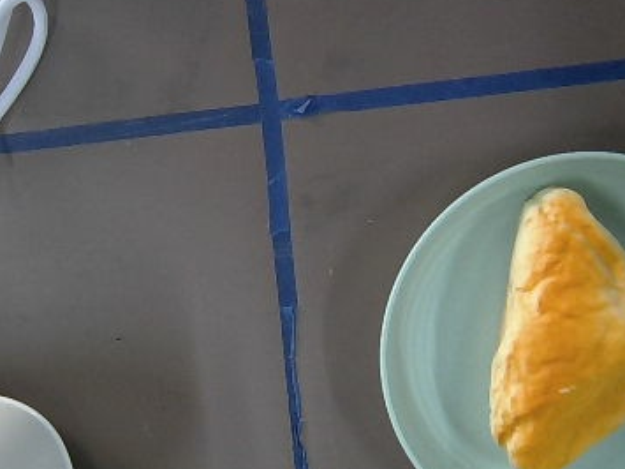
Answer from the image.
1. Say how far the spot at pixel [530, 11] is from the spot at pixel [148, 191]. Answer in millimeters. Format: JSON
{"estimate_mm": 214}
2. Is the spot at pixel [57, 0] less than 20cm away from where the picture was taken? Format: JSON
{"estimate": false}
